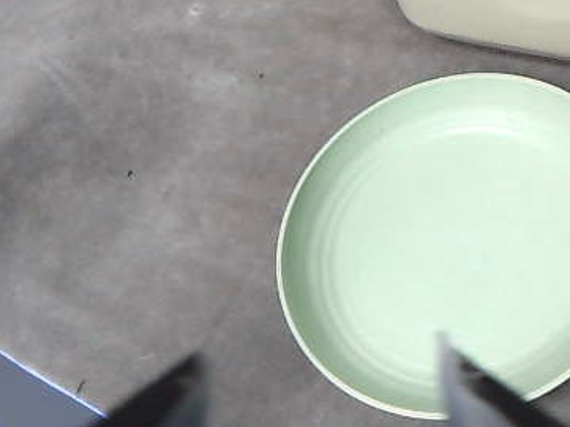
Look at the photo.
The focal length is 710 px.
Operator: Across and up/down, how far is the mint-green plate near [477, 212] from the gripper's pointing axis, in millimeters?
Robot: right: 82 mm / down: 60 mm
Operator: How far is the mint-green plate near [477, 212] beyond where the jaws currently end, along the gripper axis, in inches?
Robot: around 10.0 in
